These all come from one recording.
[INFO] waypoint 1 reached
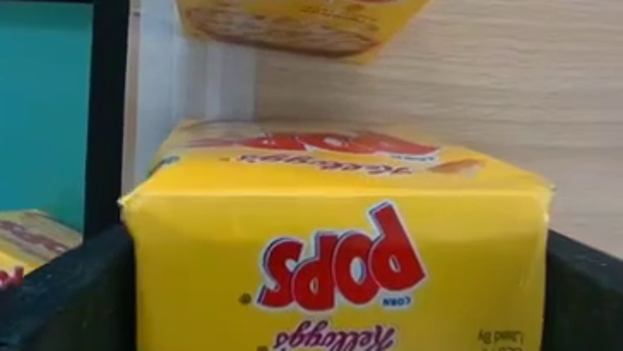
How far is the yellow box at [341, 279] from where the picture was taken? 8.4 cm
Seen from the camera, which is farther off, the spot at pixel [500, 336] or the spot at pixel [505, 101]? The spot at pixel [505, 101]
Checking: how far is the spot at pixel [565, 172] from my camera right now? 22.2 cm
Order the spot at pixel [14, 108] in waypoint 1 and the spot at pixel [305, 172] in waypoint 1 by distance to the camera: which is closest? The spot at pixel [305, 172] in waypoint 1
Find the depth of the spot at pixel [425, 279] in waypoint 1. 8.6 cm
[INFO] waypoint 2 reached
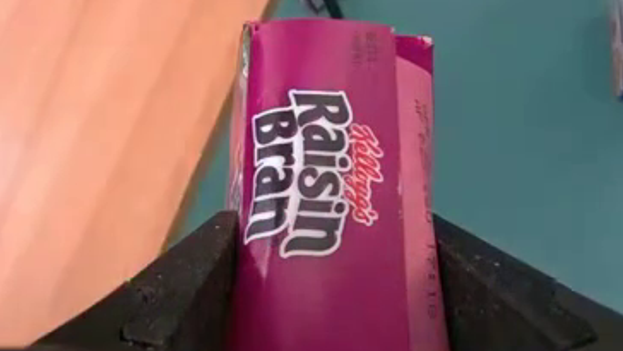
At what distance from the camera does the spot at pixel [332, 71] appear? 9.8 cm
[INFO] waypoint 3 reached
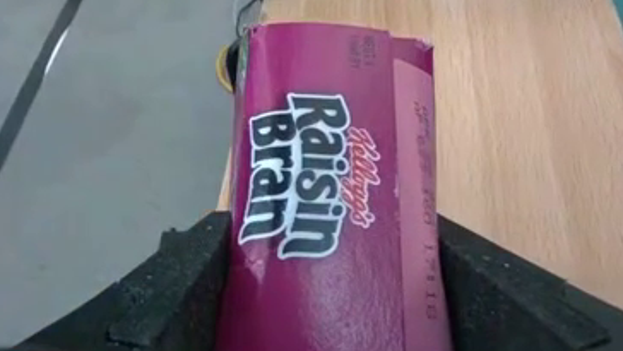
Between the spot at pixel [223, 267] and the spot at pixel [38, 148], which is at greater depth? The spot at pixel [38, 148]
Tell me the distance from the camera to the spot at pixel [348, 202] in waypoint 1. 8.3 cm
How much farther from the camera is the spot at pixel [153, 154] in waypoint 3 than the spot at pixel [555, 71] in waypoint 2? 127.3 cm
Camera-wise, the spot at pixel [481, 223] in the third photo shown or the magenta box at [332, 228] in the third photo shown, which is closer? The magenta box at [332, 228] in the third photo shown
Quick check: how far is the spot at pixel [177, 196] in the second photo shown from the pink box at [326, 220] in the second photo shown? 17.9 cm
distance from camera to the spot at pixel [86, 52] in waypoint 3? 197.6 cm
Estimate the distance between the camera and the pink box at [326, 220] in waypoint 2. 8.6 cm
